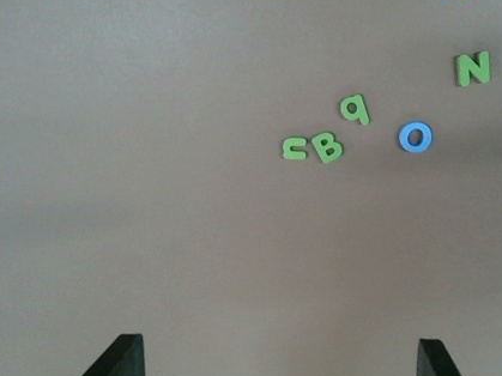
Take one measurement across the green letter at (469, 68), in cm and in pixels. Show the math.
True span ≈ 3.3 cm
Endpoints: (456, 70), (490, 66)
Span in pixels = sqrt((490 - 456)^2 + (70 - 66)^2) = 34 px
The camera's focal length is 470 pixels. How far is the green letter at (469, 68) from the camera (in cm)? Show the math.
Distance = focal length * true span / span in pixels = 470 * 3.3 / 34 = 45.6 cm
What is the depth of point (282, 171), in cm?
50.9
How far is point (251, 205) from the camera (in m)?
0.522
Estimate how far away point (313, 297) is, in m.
0.560
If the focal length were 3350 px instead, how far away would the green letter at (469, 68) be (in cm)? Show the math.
Distance = focal length * true span / span in pixels = 3350 * 3.3 / 34 = 325.1 cm
